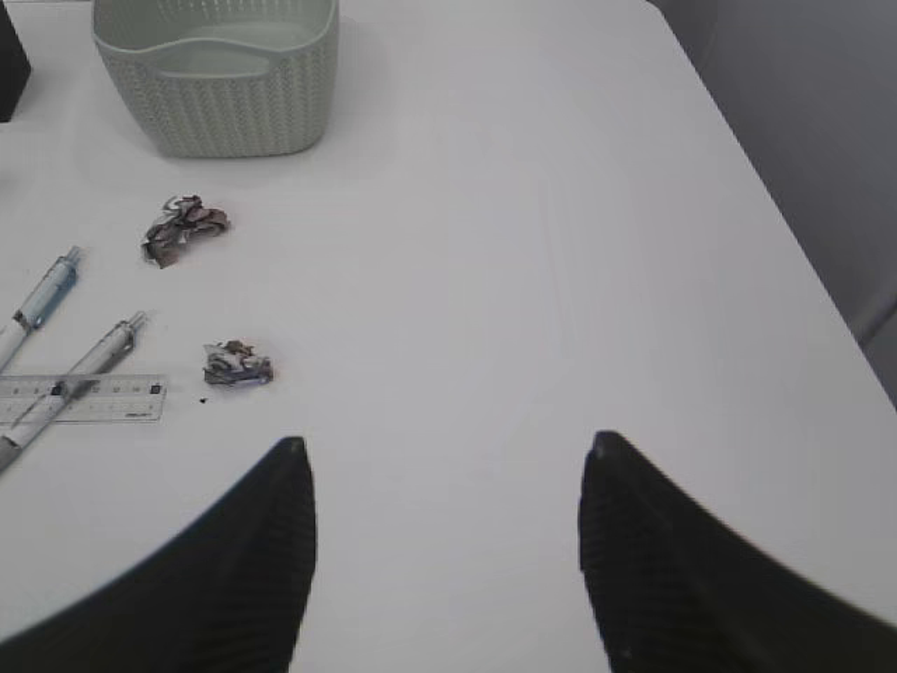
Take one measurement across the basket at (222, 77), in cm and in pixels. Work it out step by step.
True size ≈ 13.7 cm
Edge pixels: (112, 78), (334, 78)
Apparent size = 334 - 112 = 222 px
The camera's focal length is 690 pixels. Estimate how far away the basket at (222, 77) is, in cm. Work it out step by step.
Distance = focal length * true size / apparent size = 690 * 13.7 / 222 = 42.6 cm
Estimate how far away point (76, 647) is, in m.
0.062
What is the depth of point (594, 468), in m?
0.109
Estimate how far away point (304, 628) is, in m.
0.311
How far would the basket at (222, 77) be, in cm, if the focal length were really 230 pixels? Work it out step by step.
Distance = focal length * true size / apparent size = 230 * 13.7 / 222 = 14.2 cm
